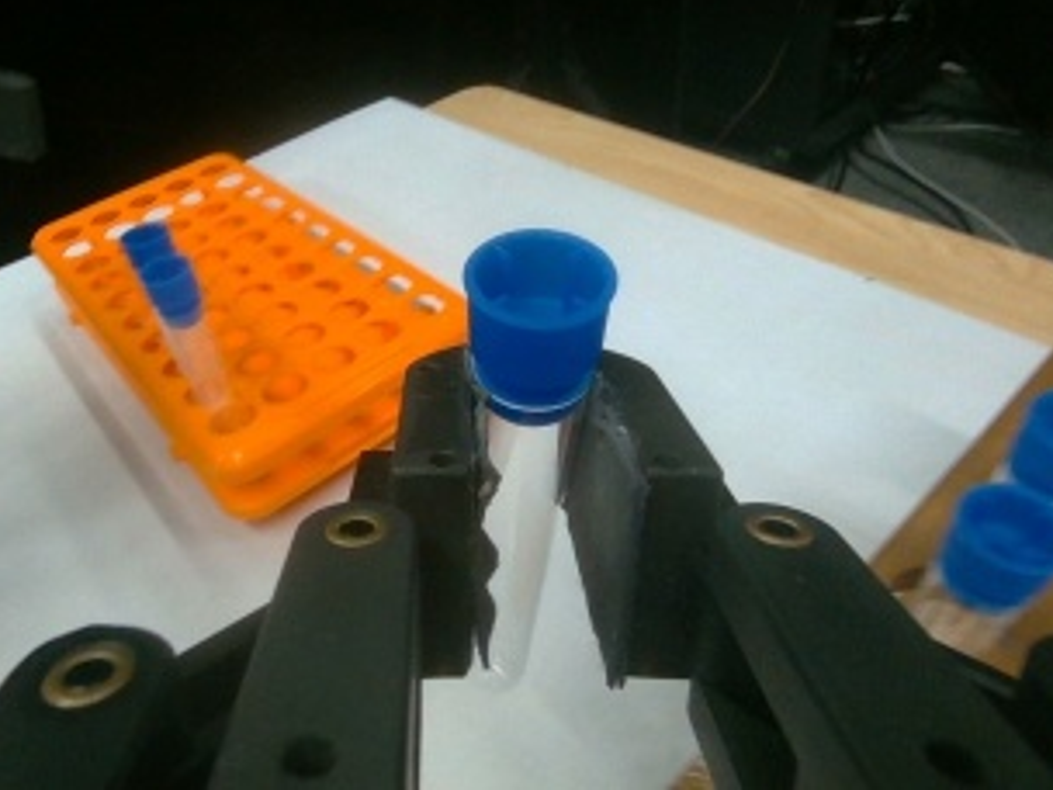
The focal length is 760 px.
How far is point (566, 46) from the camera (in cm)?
155.6
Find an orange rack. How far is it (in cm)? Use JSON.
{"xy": [323, 313], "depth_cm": 31.9}
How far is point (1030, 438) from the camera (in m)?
0.135
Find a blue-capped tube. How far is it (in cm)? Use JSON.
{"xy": [538, 275], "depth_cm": 7.2}
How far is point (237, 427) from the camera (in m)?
0.277
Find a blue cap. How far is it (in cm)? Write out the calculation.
Location: (1013, 542)
Edge pixels: (954, 594), (1047, 501)
Apparent size = √((1047 − 954)² + (594 − 501)²) = 132 px
Physical size ≈ 2.1 cm
Distance from the camera = focal length × physical size ÷ apparent size = 760 × 2.1 ÷ 132 = 12.1 cm
